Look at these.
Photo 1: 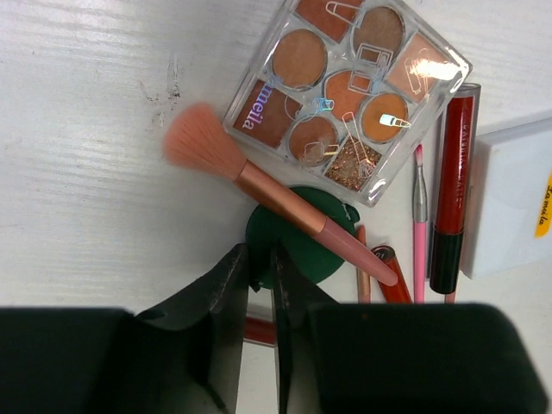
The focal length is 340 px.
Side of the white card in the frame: right.
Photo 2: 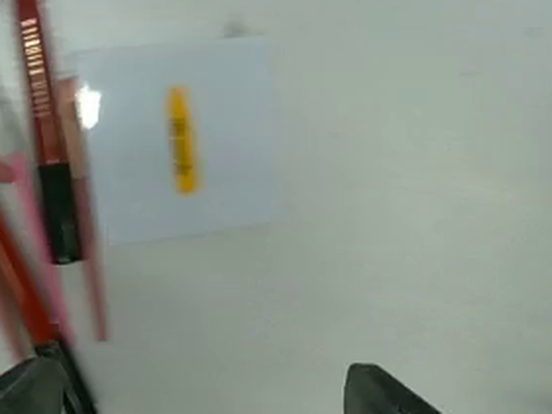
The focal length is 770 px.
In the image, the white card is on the left.
